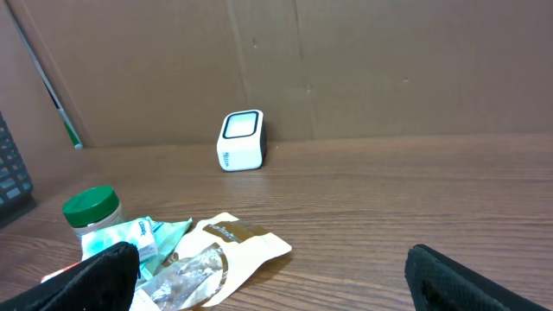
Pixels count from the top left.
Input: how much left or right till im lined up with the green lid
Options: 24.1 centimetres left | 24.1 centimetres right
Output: 24.1 centimetres left
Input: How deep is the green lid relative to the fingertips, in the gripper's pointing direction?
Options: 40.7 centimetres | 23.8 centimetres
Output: 23.8 centimetres
